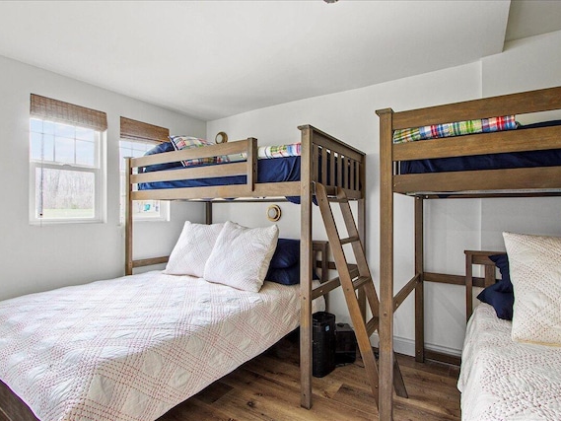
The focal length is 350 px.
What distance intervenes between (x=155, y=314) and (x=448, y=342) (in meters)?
2.22

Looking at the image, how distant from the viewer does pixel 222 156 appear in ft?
9.33

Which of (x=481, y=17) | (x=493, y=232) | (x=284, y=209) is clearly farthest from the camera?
(x=284, y=209)

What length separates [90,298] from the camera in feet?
8.07

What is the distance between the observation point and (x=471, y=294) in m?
2.53

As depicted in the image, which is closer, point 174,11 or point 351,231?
point 174,11

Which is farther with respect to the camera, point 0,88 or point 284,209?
point 284,209

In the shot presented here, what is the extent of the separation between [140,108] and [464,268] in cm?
331

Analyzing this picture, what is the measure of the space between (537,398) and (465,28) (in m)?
2.04

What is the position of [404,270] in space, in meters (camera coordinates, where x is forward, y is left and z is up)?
(2.89, -1.05, -0.51)

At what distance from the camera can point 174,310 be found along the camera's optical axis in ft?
7.25

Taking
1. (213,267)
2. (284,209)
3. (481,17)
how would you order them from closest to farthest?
(481,17), (213,267), (284,209)

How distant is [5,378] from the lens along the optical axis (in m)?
1.68

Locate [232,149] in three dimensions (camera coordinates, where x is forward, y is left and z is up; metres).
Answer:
(2.57, 0.36, 0.45)

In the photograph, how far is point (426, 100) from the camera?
2796 millimetres

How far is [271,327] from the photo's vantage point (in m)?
2.50

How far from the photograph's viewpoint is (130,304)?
232cm

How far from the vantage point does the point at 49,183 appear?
2.91 metres

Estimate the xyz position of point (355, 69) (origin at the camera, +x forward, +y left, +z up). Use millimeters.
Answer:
(2717, -594, 1115)

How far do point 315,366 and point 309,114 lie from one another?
7.38ft

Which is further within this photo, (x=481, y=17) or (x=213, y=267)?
(x=213, y=267)

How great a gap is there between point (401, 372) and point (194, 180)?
2.22 meters

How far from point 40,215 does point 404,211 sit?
9.77ft
